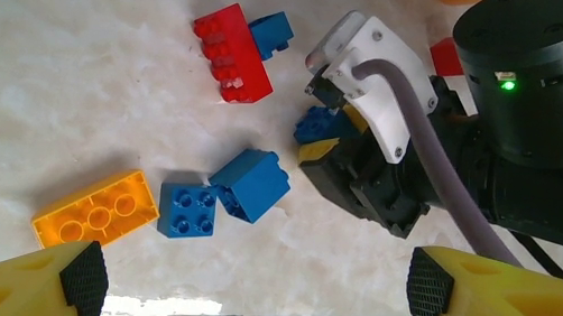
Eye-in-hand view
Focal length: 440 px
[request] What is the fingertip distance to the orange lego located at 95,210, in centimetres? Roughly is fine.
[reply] 18 centimetres
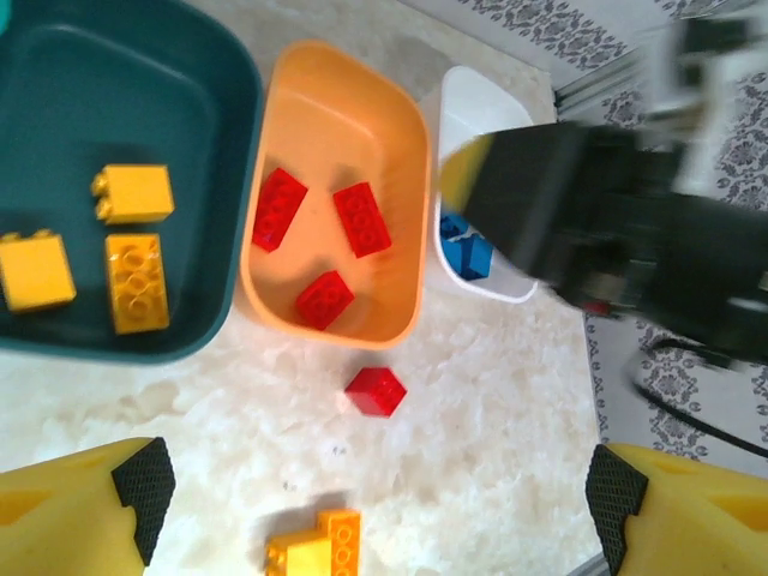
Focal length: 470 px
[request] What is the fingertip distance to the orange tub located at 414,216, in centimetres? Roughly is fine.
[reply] 36 centimetres
